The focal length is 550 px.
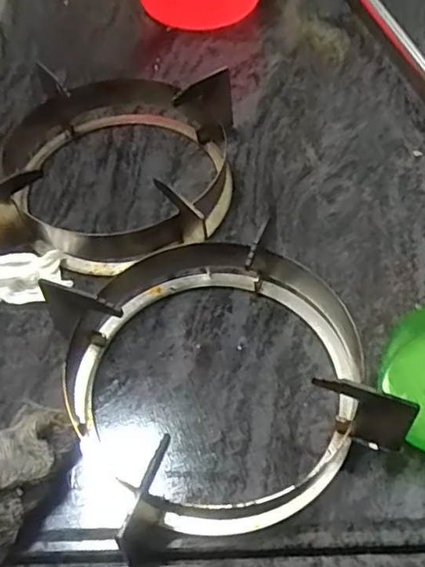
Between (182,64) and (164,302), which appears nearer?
(164,302)

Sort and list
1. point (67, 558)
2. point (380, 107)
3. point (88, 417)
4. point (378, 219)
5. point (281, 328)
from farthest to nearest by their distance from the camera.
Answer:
point (380, 107) → point (378, 219) → point (281, 328) → point (88, 417) → point (67, 558)

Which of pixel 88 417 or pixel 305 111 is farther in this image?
pixel 305 111

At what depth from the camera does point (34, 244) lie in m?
0.47

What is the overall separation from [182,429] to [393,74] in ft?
1.45

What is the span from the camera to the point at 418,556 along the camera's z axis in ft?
1.07

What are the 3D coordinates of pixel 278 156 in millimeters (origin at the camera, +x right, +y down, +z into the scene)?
(63, -122, 534)

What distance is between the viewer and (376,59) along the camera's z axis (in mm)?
605

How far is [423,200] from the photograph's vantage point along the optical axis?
1.629 feet

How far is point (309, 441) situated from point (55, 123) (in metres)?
0.38

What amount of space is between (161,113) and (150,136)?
0.109 ft

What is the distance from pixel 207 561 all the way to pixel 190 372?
0.13m

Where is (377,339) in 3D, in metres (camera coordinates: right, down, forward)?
(0.125, 0.043, 0.421)

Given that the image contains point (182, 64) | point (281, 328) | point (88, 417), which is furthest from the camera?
point (182, 64)

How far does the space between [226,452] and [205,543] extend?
0.06 meters

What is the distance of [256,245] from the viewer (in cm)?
38.7

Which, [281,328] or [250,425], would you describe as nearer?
[250,425]

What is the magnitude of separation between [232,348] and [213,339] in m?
0.02

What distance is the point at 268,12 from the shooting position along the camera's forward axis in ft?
2.21

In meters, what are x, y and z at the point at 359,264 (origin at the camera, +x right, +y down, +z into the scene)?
(0.122, -0.016, 0.462)

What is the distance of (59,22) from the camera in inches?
27.68

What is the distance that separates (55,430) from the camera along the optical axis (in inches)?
13.91

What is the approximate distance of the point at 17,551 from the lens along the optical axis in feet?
1.10
